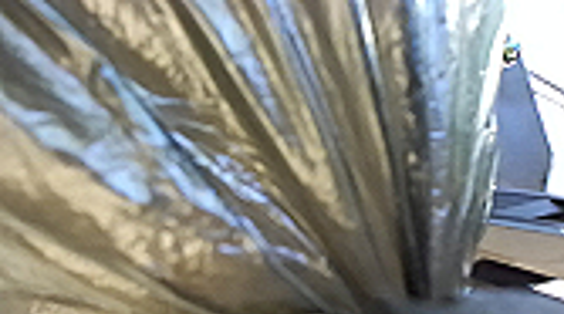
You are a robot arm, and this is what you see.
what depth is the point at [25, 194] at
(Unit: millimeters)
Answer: I'd estimate 88 millimeters.
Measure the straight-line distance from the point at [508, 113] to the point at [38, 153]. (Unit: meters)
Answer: Roughly 0.682 meters in a straight line.
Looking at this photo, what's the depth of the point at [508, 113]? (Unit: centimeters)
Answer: Maybe 56.1 centimeters.
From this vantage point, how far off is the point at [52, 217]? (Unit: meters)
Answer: Close to 0.091 meters.
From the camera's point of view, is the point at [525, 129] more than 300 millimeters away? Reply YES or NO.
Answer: YES.
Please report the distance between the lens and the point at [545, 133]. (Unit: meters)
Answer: It's 0.608 meters away.
